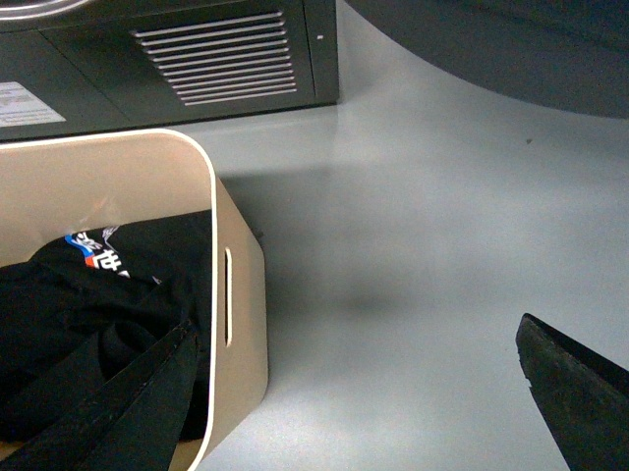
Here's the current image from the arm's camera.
Prompt: What's the distance from my viewpoint to the point at (309,382) in cm? Just the number.
Response: 46.2

Prompt: Does the point at (312,229) appear closer to the camera than the point at (184,340) in this picture?
Response: no

Prompt: If you measured from the camera, would the point at (6,158) or the point at (321,417) be closer?
Response: point at (6,158)

